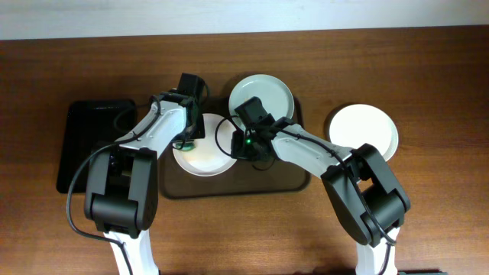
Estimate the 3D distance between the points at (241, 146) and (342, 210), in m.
0.379
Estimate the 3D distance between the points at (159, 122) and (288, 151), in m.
0.238
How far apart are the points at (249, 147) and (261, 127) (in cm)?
9.4
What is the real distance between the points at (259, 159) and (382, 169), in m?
0.389
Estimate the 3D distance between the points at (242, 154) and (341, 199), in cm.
38.4
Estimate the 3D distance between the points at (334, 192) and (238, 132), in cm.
39.2
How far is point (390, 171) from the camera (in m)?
0.514
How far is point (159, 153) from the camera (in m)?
0.590
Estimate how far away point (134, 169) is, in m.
0.502
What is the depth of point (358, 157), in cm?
53.3
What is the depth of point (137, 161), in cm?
50.1
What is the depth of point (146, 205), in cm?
50.9
